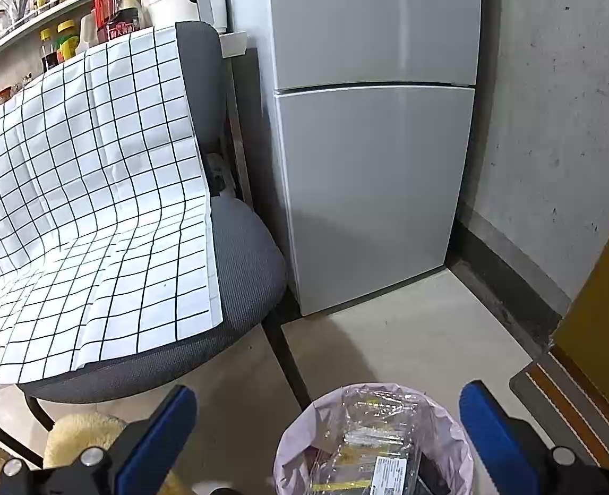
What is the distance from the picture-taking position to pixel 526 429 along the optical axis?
2.51 inches

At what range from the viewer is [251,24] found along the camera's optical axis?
1.855 feet

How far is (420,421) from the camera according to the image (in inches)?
16.45

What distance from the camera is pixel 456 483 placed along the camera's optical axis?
0.323 meters

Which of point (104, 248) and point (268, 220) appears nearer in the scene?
point (104, 248)

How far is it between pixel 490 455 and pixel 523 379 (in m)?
0.839

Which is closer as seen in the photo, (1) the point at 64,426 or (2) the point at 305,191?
(1) the point at 64,426

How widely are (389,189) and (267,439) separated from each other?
2.125 ft

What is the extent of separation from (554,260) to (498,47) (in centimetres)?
58.4

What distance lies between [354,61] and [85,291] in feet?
1.947

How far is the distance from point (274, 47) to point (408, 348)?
0.765 meters

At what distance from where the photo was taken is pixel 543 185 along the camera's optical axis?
65.5 cm

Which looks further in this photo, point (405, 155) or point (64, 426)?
point (405, 155)

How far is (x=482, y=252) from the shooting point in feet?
3.043

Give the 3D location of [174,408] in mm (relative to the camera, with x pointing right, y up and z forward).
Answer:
(-41, -47, 86)

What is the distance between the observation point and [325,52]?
1.715 ft

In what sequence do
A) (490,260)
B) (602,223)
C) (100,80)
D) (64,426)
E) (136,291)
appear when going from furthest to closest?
(490,260) → (602,223) → (100,80) → (136,291) → (64,426)

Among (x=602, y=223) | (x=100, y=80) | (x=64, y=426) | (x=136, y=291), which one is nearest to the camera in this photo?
(x=64, y=426)

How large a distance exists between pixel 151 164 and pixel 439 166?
0.662 metres

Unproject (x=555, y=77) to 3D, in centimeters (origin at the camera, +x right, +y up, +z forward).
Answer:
(55.6, 42.8, 51.5)

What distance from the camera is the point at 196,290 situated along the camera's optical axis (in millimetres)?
358

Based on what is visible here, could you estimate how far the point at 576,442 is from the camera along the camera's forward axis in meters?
0.488

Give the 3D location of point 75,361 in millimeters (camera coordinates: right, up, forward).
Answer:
(-262, -115, 285)
